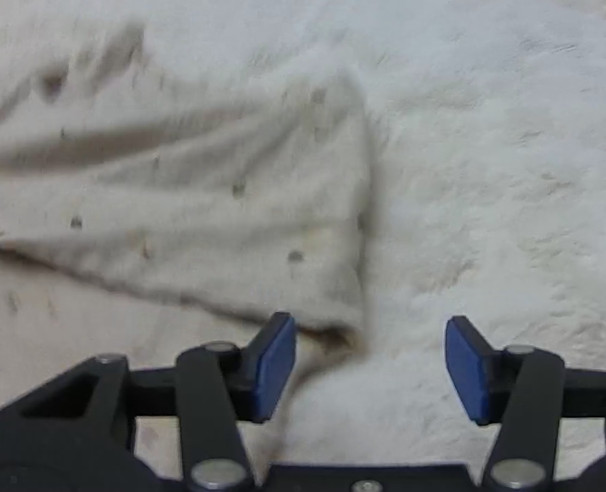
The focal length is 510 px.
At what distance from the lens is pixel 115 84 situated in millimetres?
403

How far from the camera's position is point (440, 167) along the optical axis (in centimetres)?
31.0

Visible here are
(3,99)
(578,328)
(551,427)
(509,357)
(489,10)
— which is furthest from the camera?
(489,10)

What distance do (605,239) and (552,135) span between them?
11.0cm

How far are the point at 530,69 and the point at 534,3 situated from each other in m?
0.231

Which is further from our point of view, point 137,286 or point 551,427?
point 137,286

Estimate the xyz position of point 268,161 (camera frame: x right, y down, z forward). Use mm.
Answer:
(-21, -51, 305)

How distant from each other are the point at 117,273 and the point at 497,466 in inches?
9.01

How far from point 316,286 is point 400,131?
159 millimetres

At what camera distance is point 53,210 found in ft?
0.935

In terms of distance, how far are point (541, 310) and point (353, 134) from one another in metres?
0.156

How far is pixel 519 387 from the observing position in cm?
7.8

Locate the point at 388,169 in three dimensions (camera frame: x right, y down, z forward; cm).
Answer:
(5.2, -4.7, 30.9)

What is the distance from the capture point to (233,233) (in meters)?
0.261

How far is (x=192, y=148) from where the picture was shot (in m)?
0.314

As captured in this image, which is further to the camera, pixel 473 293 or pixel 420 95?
pixel 420 95

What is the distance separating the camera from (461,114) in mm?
355

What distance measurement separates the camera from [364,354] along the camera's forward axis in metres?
0.221

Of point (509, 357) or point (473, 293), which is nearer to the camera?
point (509, 357)

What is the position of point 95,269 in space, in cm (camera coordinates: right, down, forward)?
(-11.0, 1.4, 25.6)

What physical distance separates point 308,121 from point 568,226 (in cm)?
17.3

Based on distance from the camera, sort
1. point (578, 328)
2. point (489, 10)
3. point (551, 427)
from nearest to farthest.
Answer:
point (551, 427) → point (578, 328) → point (489, 10)

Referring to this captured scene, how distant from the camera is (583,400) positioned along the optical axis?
82mm
